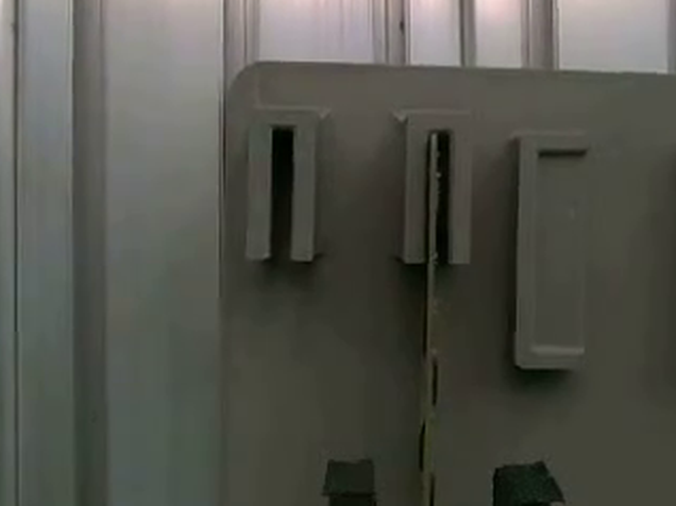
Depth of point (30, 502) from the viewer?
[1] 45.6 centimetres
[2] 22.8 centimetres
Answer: 2
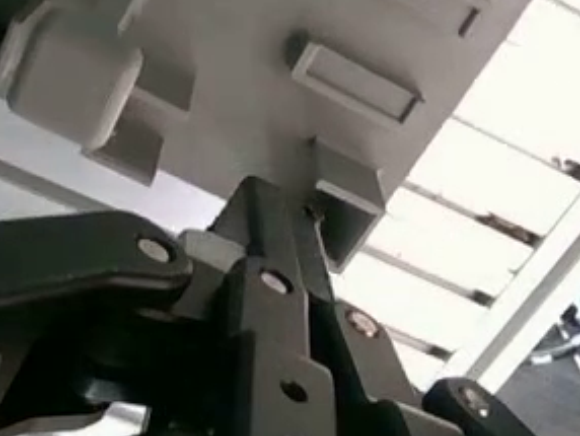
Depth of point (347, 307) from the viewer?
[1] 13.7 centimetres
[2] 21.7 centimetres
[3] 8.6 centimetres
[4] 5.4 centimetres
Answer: 1
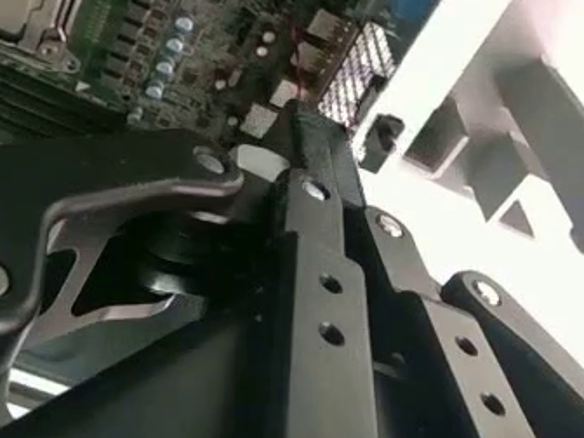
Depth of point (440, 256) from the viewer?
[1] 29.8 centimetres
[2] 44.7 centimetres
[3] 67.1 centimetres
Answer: 2
